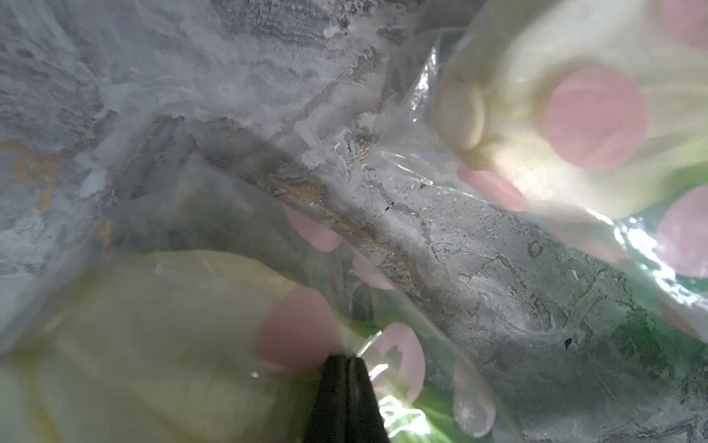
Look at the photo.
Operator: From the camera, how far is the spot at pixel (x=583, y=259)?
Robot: 8.7 inches.
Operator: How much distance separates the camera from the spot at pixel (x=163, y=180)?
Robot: 4.4 inches.
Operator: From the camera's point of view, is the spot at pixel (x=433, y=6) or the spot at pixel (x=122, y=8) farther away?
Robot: The spot at pixel (x=433, y=6).
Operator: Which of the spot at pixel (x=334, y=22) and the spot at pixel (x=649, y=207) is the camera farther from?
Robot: The spot at pixel (x=334, y=22).
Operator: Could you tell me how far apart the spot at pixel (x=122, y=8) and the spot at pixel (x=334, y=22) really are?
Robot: 3.0 inches.
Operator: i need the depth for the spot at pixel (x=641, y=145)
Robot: 3.3 inches.
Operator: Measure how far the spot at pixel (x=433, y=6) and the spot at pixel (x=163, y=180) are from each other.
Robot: 5.5 inches.
